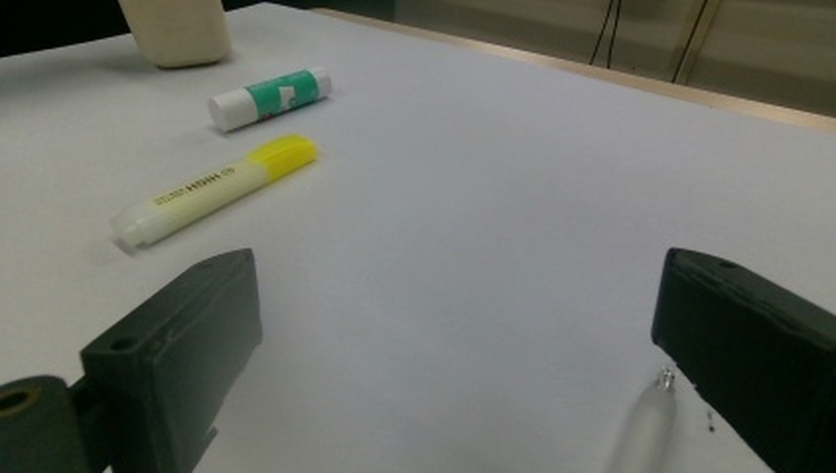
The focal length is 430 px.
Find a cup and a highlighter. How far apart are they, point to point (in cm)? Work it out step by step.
Cup: at (178, 30), depth ≈ 38.5 cm
Highlighter: at (211, 188), depth ≈ 23.4 cm
Gap in the image plane ≈ 19.0 cm
Depth gap = 38.5 − 23.4 = 15.1 cm
Straight-line distance = √(gap in the image plane² + depth gap²) = √(19.0² + 15.1²) = 24.3 cm
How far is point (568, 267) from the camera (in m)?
0.208
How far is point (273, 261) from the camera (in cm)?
21.0
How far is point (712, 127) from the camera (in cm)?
32.7
